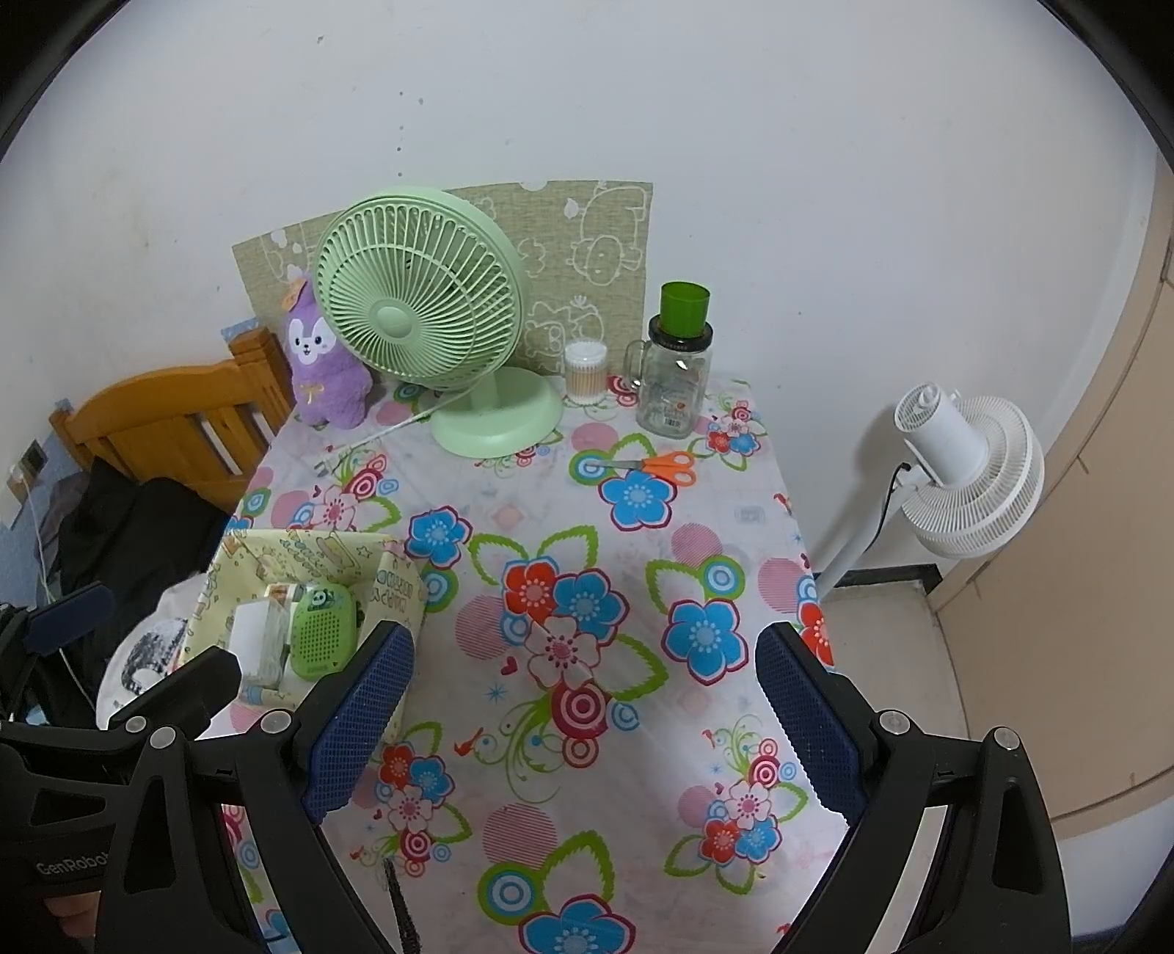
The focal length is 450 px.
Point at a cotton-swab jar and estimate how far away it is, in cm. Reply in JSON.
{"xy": [585, 359], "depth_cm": 54.6}
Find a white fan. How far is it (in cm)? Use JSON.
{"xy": [963, 442], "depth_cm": 48.6}
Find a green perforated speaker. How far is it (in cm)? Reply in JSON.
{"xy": [323, 641], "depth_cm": 33.2}
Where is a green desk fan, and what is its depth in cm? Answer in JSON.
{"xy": [417, 279], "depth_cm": 31.4}
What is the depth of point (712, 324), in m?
0.58
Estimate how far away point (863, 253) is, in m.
0.47
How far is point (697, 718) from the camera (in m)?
0.34
